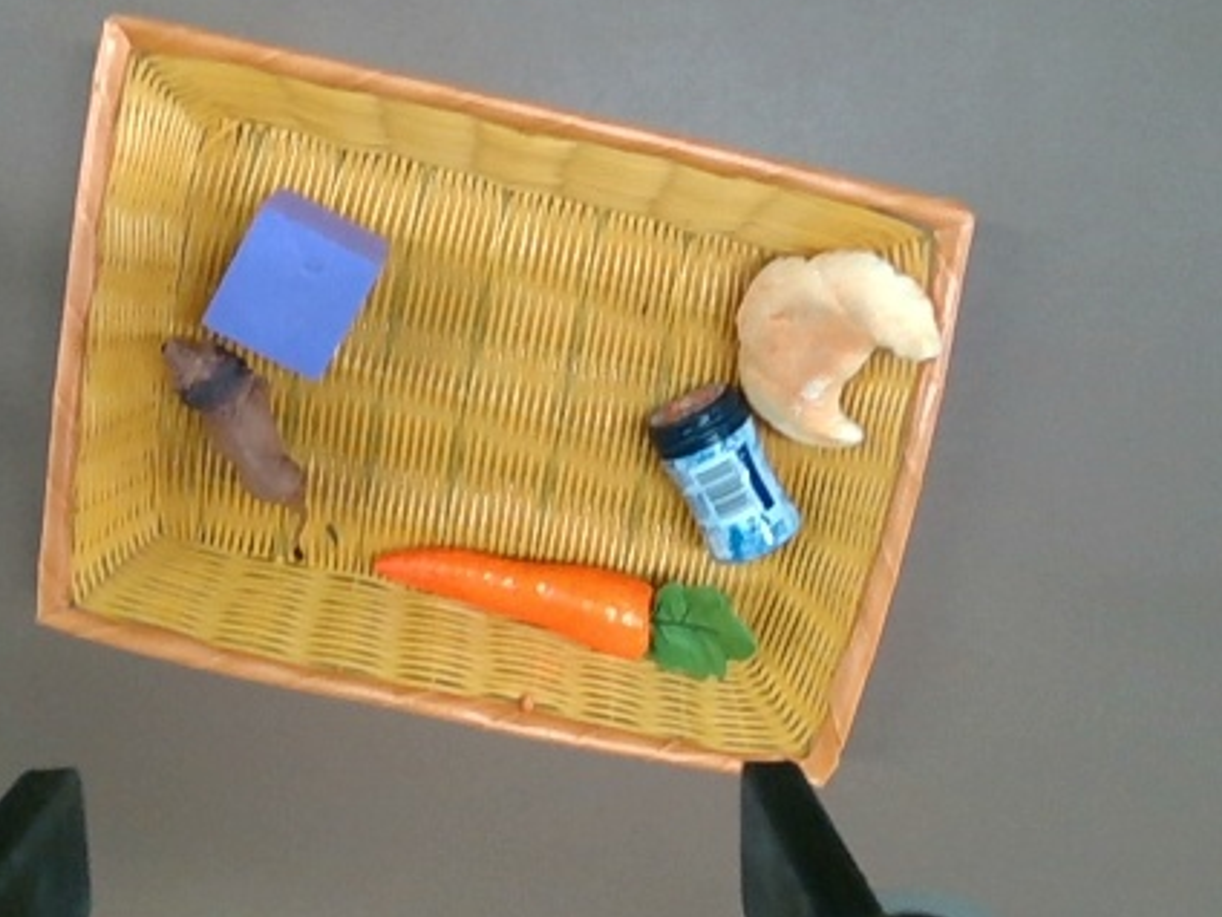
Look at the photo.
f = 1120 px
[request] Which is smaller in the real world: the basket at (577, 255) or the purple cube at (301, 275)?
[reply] purple cube
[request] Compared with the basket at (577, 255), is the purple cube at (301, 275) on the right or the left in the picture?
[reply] left
